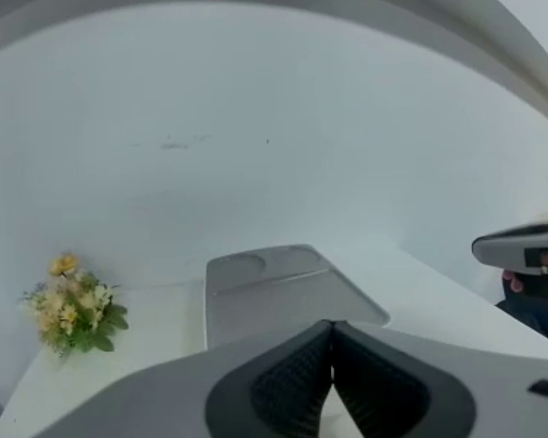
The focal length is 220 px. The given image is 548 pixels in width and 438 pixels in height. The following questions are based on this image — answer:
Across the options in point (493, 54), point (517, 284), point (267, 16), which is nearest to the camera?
point (517, 284)

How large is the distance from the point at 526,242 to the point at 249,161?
43.5cm

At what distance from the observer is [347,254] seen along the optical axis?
528 mm

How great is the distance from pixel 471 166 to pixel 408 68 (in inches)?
15.65

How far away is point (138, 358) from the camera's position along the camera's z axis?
282 mm

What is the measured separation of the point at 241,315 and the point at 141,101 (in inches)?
15.82

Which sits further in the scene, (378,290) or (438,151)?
(438,151)

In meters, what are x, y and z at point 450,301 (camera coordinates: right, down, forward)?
(0.324, 0.161, 0.318)

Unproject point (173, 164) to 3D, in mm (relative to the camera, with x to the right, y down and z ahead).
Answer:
(-190, -100, 407)

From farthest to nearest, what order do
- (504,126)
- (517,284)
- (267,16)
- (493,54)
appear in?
(504,126)
(493,54)
(267,16)
(517,284)

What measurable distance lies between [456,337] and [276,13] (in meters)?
0.67

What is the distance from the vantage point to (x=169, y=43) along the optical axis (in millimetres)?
344

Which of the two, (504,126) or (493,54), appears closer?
(493,54)

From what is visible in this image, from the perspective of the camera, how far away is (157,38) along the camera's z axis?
0.34m

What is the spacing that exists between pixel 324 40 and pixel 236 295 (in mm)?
509

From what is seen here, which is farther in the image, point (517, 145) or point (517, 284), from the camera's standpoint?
point (517, 145)

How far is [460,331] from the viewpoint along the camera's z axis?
0.808 feet

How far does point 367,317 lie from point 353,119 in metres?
0.40

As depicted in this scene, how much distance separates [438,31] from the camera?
0.40 metres

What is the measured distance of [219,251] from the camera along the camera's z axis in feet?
1.53

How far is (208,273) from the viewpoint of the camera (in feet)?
1.15

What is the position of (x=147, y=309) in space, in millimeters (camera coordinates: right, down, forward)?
(-242, 167, 388)

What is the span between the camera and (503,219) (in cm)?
64.7
